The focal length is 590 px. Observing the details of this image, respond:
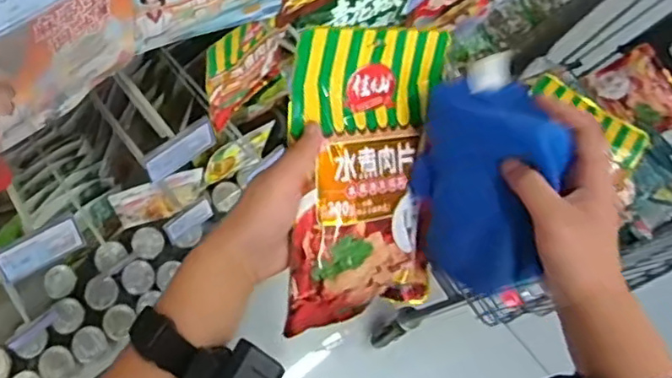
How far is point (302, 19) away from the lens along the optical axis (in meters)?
0.776

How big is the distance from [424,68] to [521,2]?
1.298 meters

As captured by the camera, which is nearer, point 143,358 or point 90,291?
point 143,358

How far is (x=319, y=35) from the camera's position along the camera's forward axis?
39.8 centimetres

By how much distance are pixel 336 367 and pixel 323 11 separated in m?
0.979

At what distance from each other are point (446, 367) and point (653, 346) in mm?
776

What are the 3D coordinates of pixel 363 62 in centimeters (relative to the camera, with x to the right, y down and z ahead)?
(1.7, -9.2, 43.7)

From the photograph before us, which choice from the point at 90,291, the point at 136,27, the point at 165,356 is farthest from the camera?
the point at 90,291

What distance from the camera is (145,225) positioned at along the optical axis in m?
1.152

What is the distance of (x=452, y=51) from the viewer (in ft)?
5.148

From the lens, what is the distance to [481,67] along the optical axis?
1.640 ft

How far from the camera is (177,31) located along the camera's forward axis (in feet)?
1.491

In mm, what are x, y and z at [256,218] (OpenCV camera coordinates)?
(-54, 19, 391)

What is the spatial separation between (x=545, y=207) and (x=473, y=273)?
0.278 feet

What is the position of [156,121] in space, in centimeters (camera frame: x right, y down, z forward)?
(-18.7, -7.1, 59.0)

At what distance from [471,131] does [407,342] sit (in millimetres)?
982

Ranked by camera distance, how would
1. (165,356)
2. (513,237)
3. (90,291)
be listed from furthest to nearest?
(90,291) > (513,237) > (165,356)

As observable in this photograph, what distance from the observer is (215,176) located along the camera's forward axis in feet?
3.607

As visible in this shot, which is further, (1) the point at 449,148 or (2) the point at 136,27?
(1) the point at 449,148

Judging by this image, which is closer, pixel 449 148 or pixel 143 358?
pixel 143 358

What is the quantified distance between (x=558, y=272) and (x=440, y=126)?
12.6 cm

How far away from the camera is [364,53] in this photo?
0.435m

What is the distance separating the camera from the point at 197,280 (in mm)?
380
